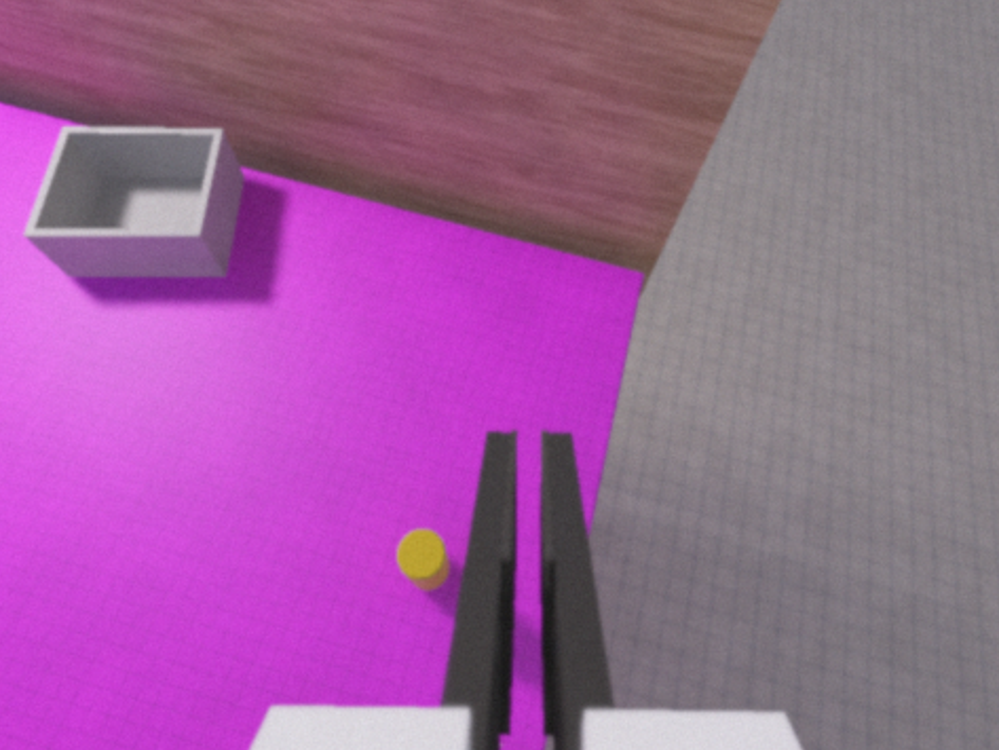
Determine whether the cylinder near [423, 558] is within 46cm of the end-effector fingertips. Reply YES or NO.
YES.
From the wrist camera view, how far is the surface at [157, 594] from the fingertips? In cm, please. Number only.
42.2
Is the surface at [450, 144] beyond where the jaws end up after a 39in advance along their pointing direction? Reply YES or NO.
NO.
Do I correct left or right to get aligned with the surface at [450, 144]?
left
